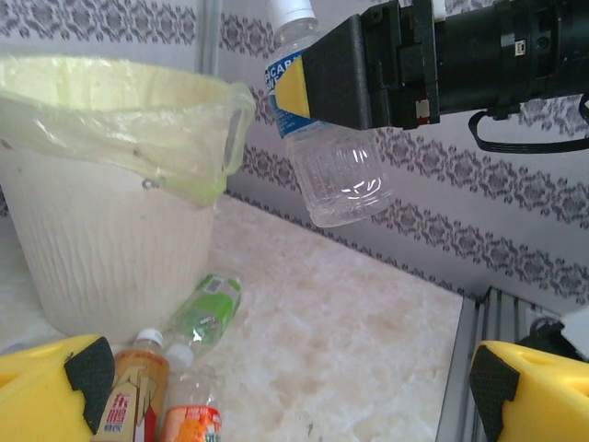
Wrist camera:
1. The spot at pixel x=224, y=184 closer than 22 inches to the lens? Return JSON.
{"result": true}
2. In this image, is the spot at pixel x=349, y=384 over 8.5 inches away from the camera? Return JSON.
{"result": true}
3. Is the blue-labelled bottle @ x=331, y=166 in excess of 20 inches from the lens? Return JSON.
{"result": false}
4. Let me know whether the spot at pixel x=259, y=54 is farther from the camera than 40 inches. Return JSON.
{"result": false}
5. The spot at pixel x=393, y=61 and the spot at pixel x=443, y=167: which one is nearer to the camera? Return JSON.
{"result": "spot at pixel x=393, y=61"}
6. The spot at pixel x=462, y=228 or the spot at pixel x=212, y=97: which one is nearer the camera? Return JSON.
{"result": "spot at pixel x=212, y=97"}
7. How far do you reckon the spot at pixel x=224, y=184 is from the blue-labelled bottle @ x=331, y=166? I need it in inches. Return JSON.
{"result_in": 8.6}
